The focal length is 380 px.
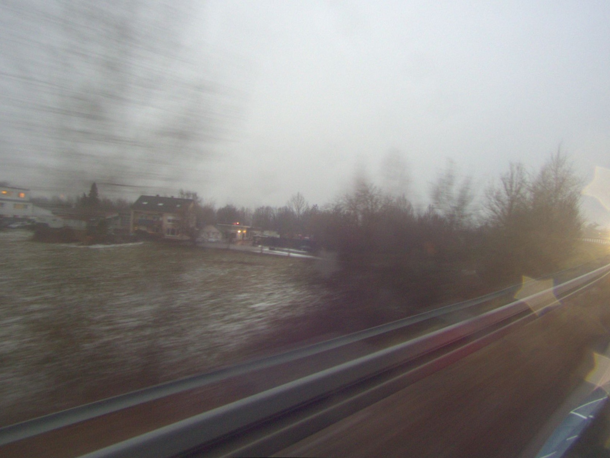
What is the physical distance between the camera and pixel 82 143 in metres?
5.20

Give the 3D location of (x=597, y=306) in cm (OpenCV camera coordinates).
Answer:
(595, 153, 818)

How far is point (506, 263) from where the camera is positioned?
71.2 feet

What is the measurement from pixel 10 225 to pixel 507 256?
23045 mm

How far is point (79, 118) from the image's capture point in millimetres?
4888

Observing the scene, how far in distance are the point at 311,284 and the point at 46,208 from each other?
243 inches

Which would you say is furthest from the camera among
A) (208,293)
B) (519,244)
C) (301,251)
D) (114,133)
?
(208,293)

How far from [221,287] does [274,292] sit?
15.6ft

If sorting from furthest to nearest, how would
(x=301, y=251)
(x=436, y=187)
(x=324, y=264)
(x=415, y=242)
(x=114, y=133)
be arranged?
(x=436, y=187), (x=301, y=251), (x=324, y=264), (x=415, y=242), (x=114, y=133)

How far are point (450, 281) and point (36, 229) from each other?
9522 millimetres

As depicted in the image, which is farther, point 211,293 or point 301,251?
point 211,293

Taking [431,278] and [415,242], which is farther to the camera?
[431,278]

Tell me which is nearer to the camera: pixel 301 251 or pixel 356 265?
pixel 356 265

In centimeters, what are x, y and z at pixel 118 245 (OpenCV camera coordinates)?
(-399, 34, 784)

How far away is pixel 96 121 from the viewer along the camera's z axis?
17.3ft

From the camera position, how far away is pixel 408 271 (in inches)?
419

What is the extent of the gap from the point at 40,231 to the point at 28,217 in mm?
297

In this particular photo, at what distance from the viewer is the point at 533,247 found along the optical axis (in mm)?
21143

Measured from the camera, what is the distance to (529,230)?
2026 centimetres

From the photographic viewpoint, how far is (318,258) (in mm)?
10985

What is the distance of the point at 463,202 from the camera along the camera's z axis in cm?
2034

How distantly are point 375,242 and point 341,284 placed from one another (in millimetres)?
1466

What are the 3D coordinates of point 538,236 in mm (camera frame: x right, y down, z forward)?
(12975, 384, 22006)
